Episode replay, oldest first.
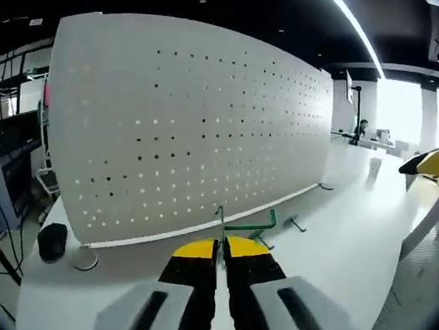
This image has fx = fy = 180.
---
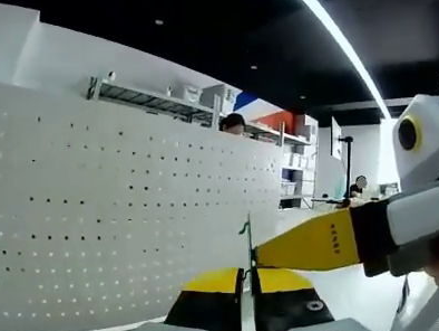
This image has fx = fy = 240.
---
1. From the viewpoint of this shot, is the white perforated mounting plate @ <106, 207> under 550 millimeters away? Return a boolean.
true
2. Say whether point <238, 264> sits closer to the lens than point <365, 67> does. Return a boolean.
true
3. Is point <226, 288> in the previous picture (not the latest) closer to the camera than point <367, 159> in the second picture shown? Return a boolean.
true
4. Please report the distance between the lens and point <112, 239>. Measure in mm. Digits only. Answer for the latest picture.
319
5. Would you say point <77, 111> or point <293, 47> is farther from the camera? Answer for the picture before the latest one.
point <293, 47>
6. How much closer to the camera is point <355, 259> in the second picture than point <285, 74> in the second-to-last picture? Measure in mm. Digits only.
250
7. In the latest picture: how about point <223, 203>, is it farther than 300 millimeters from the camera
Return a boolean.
true
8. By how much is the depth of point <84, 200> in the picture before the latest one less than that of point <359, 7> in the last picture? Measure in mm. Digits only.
1564
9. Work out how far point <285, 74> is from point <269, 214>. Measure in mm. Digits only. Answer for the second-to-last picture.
320
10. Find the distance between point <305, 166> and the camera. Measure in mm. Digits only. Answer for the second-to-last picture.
470
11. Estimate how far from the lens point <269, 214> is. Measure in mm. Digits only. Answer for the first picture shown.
386
